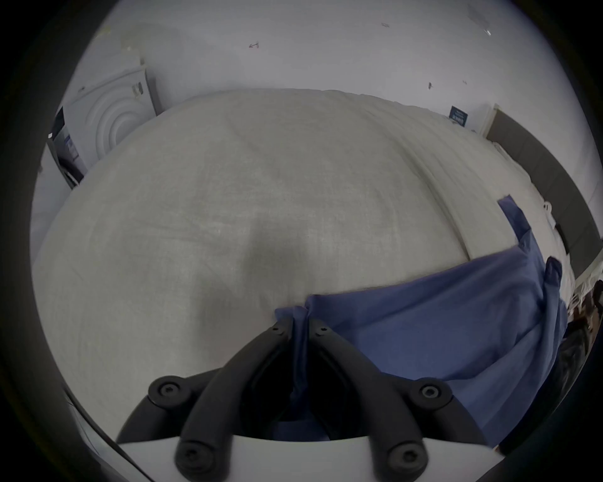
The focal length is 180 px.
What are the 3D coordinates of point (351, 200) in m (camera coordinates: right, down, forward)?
(0.056, -0.047, 0.195)

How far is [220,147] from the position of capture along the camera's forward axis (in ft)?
0.76

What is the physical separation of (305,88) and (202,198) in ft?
1.40

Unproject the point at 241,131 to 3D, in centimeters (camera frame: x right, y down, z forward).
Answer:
(-9.9, -18.1, 24.7)

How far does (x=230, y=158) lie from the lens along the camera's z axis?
21.9 centimetres

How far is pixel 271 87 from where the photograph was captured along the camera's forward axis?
13.94 inches

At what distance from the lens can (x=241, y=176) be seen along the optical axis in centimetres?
20.5

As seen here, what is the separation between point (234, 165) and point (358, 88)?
0.49m

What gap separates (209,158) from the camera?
0.22 meters

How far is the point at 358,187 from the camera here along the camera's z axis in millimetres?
204

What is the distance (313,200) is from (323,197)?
0.01 meters

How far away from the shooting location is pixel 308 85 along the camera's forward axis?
1.202ft

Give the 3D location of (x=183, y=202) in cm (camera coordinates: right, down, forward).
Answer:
(-14.6, -4.8, 18.5)

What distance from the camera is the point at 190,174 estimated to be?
0.21 m

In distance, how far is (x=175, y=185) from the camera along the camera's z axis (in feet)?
0.65
